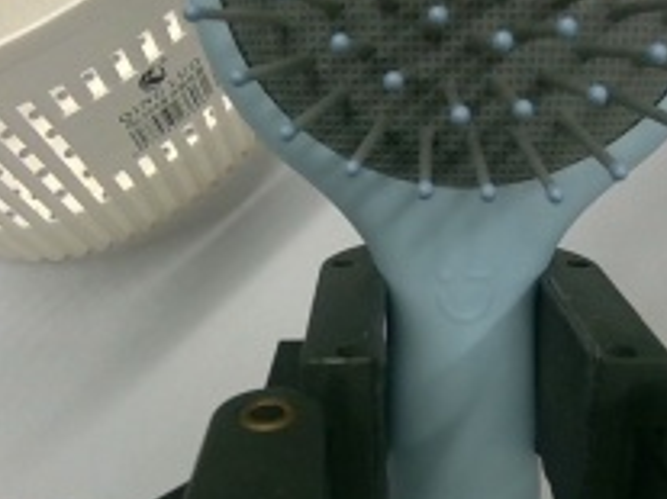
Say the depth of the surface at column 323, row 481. approximately 0.062 m
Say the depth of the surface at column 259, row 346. approximately 0.225 m
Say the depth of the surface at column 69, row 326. approximately 0.235 m
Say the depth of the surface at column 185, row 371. approximately 0.224 m
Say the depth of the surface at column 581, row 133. approximately 0.074 m
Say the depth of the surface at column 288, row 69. approximately 0.081 m
